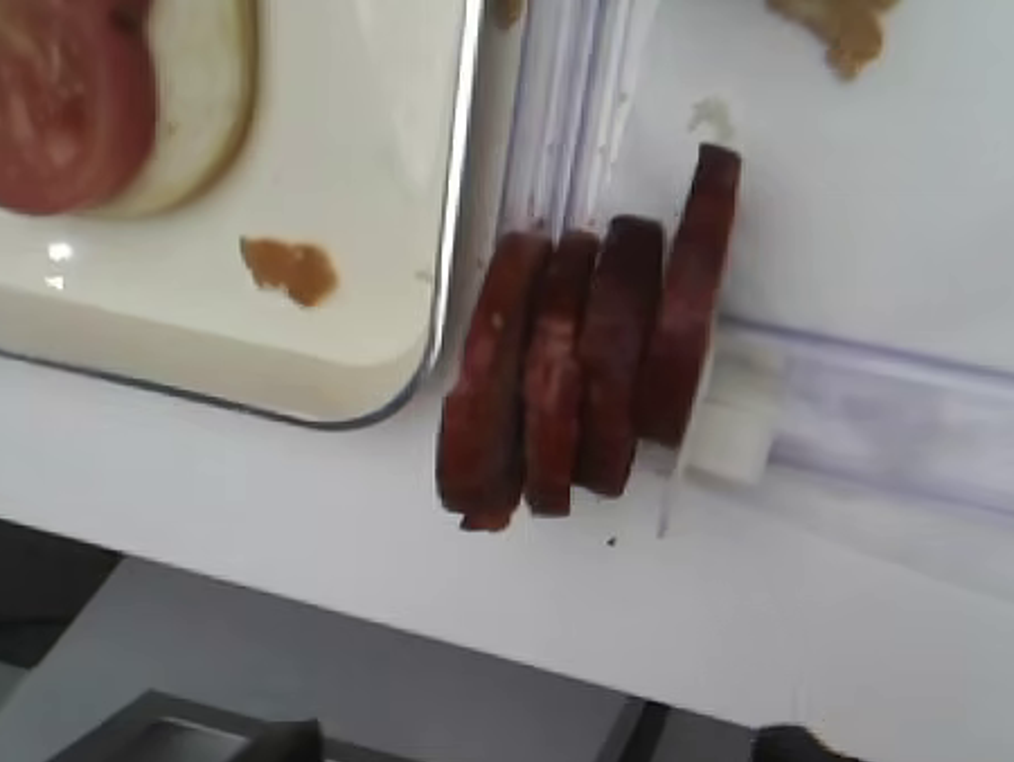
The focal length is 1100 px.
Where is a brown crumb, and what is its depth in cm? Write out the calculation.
Location: (300, 271)
Edge pixels: (250, 267), (337, 278)
Span in the image = sqrt((337 - 250)^2 + (278 - 267)^2) = 88 px
Real span ≈ 2.3 cm
Distance = focal length * real span / span in the image = 1100 * 2.3 / 88 = 28.8 cm
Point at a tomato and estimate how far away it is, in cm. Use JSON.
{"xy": [46, 102], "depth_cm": 25.1}
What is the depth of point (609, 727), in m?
0.57
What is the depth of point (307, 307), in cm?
27.4
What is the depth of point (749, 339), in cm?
25.1
